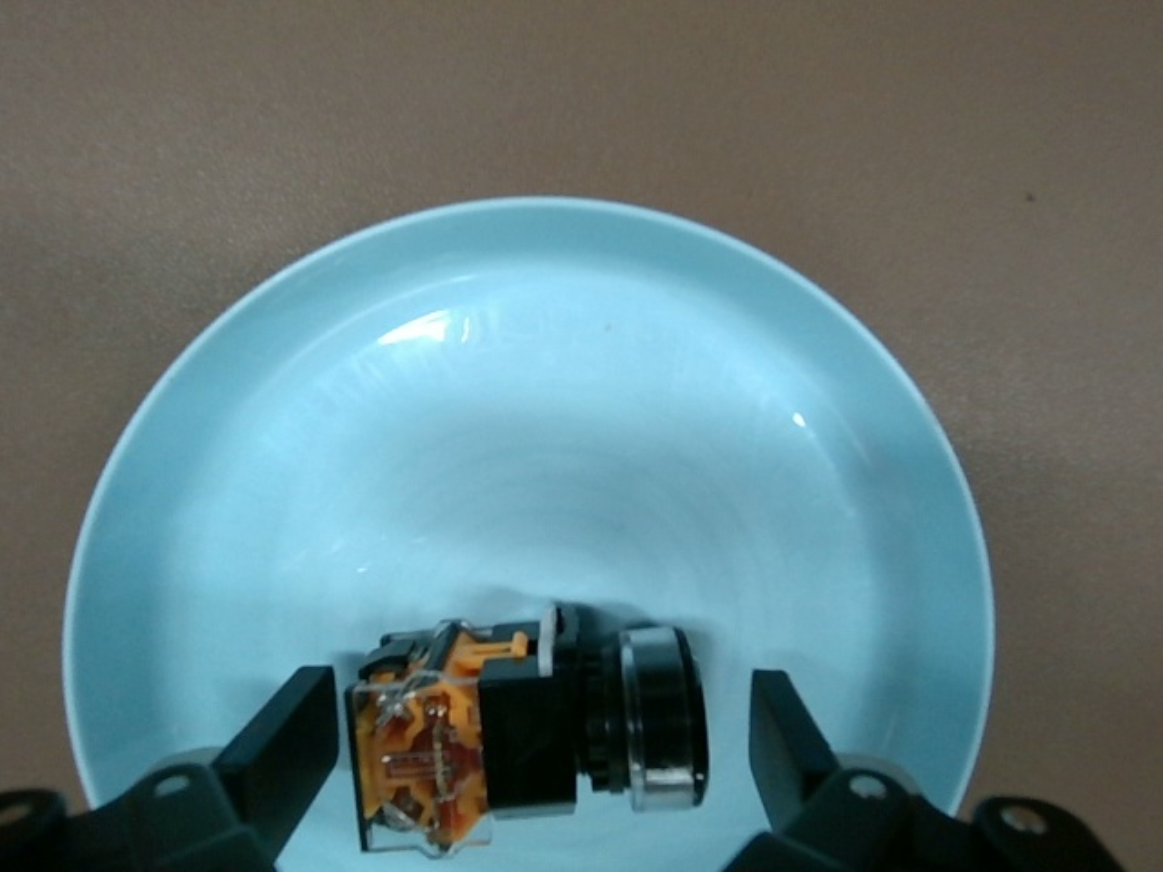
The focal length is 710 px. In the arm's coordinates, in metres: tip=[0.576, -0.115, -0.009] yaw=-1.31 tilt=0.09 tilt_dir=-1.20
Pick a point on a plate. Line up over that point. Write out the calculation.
Plate: pixel (491, 409)
Going straight down, the gripper lands at: (543, 710)
Offset right in the image ≈ -0.009 m
Offset up in the image ≈ 0.071 m
Image right, in the arm's axes = (cos(yaw), sin(yaw)) = (cos(-1.31), sin(-1.31)) = (0.258, -0.966)
Image up, in the arm's axes = (-sin(yaw), cos(yaw)) = (0.966, 0.258)
Move = offset right × image right + offset up × image up = -0.009 × (0.258, -0.966) + 0.071 × (0.966, 0.258) = (0.066, 0.027) m
New position = tip + move = (0.576, -0.115) + (0.066, 0.027) = (0.642, -0.088) m
Distance to move = √(0.066² + 0.027²) = 0.071 m
Already lined up (within 0.02 m)? 0.071 ≥ 0.02, so no
